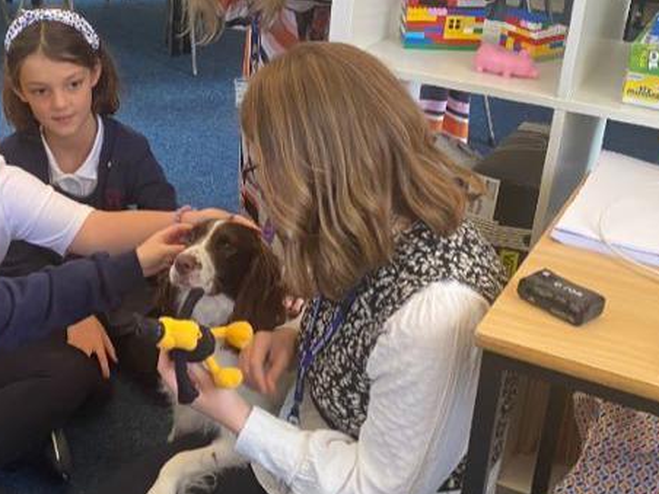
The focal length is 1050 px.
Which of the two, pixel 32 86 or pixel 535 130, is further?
pixel 535 130

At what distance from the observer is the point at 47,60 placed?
2.08m

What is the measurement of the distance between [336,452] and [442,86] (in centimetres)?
77

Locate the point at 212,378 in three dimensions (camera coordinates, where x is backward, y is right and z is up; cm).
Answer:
(-145, -16, -18)

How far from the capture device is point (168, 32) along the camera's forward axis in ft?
15.3

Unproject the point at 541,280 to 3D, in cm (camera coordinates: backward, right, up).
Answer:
(-137, 26, -4)

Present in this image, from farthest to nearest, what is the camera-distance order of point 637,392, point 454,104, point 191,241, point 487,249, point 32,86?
point 454,104 > point 32,86 > point 191,241 > point 487,249 > point 637,392

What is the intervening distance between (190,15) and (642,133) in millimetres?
2353

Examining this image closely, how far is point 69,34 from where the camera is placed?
2.10 meters

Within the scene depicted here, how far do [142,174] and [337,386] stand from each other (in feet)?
3.31

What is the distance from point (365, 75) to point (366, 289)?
0.28 m

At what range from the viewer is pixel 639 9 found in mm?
3999

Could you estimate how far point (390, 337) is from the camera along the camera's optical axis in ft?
4.37

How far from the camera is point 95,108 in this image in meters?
2.27

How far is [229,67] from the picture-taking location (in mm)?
4596

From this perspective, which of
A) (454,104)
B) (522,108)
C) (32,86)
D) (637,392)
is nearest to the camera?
(637,392)

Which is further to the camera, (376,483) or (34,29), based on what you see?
(34,29)

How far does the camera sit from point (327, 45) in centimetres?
135

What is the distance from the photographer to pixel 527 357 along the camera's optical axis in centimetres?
125

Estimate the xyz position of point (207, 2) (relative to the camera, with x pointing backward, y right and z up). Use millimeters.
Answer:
(-2134, -249, 504)

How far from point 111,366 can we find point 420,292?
3.87 ft

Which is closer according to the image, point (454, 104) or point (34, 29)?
point (34, 29)

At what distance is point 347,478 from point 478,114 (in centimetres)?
301
